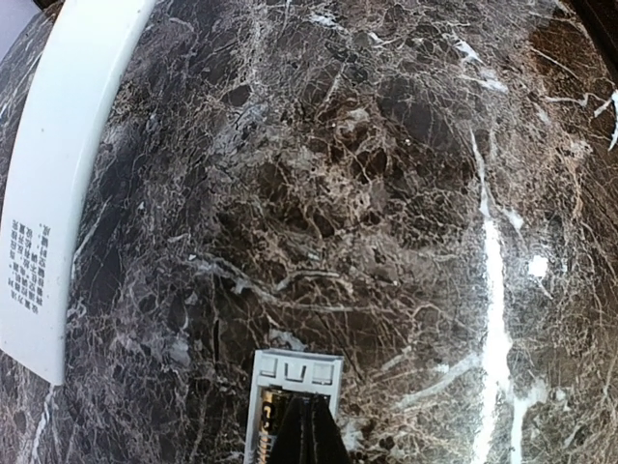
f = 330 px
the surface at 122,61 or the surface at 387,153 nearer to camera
surface at 122,61
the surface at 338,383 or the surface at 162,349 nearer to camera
surface at 338,383
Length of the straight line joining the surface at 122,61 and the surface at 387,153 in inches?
4.5
